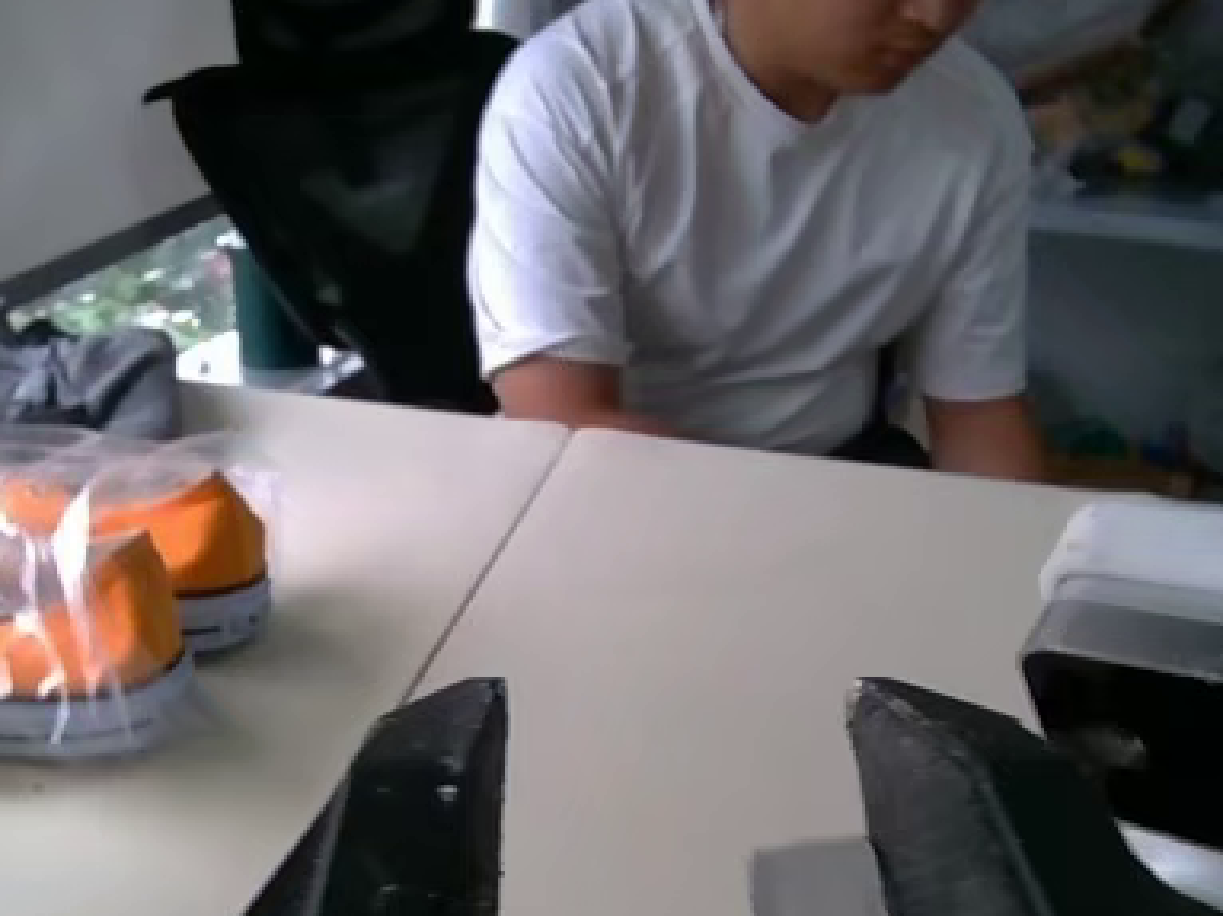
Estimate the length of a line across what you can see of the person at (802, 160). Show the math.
Real size: about 44.8 cm
Edge pixels: (480, 148), (1029, 169)
Size in the image = sqrt((1029 - 480)^2 + (169 - 148)^2) = 549 px
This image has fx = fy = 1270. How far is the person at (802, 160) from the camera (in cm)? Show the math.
Depth = focal length * real size / size in the image = 1270 * 44.8 / 549 = 103.6 cm
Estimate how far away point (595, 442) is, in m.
0.747
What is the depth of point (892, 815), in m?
0.097
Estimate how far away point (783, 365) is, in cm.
105.8
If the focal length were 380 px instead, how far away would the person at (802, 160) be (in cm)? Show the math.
Depth = focal length * real size / size in the image = 380 * 44.8 / 549 = 31.0 cm
